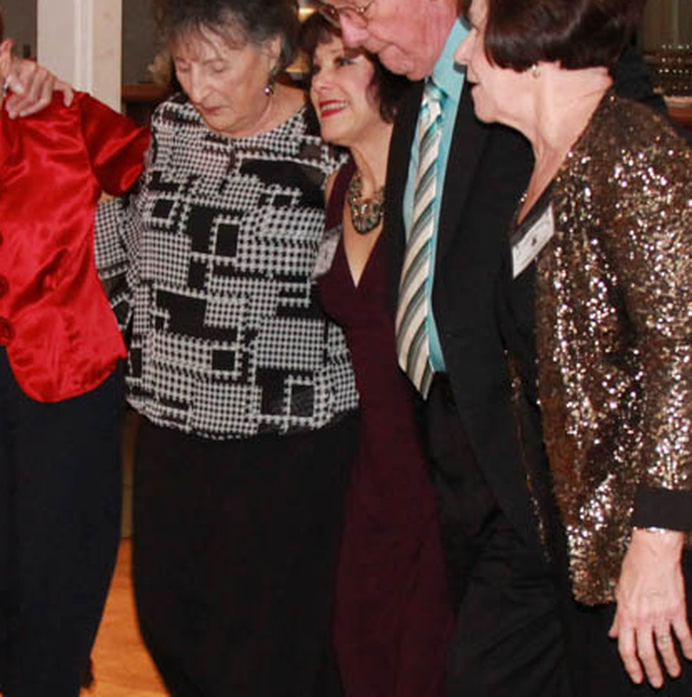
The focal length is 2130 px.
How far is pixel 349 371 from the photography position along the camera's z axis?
11.7 ft

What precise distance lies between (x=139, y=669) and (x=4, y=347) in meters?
1.54

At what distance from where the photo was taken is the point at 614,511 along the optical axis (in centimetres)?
258

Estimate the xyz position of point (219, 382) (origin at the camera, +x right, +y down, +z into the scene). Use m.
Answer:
(-0.21, 0.06, 3.53)

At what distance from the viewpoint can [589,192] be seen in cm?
254

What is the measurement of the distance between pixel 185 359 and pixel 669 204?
1255 mm

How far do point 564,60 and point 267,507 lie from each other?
3.88ft

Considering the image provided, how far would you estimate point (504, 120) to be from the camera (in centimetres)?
270

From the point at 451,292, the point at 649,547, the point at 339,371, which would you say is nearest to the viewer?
the point at 649,547

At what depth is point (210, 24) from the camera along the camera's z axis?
11.3 ft

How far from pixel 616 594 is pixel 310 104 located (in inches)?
47.9

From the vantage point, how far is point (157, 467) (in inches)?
144

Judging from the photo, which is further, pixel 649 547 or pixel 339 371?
pixel 339 371

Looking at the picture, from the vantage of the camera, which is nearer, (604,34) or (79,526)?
(604,34)

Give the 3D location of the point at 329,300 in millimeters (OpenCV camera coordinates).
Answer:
(-27, -76, 3427)

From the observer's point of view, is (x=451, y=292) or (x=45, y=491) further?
(x=45, y=491)

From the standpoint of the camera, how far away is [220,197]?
11.6 feet

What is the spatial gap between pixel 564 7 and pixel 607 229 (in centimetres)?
27

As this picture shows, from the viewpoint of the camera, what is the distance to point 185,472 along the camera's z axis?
361cm

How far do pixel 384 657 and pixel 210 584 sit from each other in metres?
0.34

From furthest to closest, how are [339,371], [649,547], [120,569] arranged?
[120,569]
[339,371]
[649,547]

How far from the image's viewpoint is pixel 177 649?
368 centimetres

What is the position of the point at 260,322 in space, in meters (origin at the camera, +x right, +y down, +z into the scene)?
(-0.14, -0.04, 3.51)
